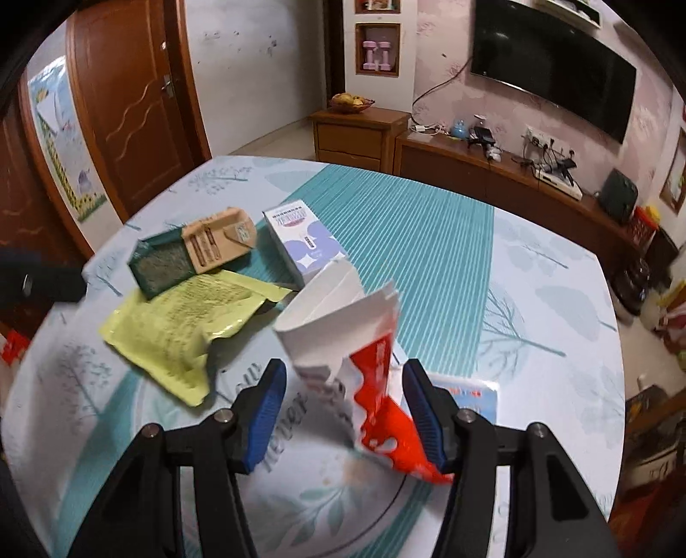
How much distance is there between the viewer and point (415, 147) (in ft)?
4.032

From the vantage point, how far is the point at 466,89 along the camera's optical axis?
1.093 m

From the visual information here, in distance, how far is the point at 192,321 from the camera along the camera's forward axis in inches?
5.64

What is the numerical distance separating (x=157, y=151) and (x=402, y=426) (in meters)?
2.244

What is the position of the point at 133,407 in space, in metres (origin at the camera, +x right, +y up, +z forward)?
(-0.158, -0.084, 0.135)

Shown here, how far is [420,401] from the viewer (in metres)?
0.091

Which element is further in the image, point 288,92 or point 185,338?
point 288,92

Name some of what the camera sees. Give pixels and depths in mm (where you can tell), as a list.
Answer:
- brown door (124,99)
- yellow-green foil pouch (185,326): 142 mm
- wooden cabinet (360,133): 1196 mm

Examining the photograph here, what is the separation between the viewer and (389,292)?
84 mm

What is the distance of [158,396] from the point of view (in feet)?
0.469

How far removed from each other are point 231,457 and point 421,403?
0.068 meters

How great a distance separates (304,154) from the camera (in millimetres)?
1957

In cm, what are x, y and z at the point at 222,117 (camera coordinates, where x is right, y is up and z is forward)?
(-103.6, 151.0, 167.3)

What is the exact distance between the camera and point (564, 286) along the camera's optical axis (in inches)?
7.70

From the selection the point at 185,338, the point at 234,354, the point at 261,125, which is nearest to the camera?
the point at 185,338

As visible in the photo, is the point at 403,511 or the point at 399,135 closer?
the point at 403,511

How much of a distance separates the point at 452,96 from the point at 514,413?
69.50 inches

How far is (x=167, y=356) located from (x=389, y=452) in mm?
144
